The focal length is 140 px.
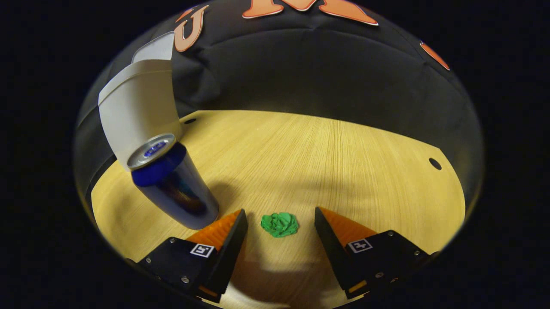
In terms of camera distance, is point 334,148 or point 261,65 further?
point 261,65

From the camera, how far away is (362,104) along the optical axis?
0.316m

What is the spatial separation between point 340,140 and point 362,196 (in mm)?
166

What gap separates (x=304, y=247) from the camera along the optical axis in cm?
12.0

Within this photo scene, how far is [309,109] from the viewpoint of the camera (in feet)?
1.349

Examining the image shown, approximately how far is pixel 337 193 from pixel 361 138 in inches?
8.21

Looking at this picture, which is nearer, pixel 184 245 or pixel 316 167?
pixel 184 245

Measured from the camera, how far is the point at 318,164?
9.13 inches

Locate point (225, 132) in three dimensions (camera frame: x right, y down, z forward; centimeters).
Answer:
(-13.6, -7.8, 34.5)

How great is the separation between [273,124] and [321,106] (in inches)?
6.64

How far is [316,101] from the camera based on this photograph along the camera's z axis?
1.231 feet

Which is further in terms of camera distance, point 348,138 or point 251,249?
point 348,138

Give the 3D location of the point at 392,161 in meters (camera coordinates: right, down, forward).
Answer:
(0.262, 0.007, 0.223)

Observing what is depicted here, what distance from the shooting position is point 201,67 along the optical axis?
34.3 cm

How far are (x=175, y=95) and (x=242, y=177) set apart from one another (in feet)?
1.769

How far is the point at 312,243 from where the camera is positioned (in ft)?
0.403

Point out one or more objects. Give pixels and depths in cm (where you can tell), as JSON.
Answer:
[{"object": "bin", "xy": [137, 107]}, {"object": "blue pop can", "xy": [172, 184]}, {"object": "desk", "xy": [343, 171], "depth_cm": 21.2}, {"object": "green crumpled paper", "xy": [280, 224]}]

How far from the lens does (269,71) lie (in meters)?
0.349
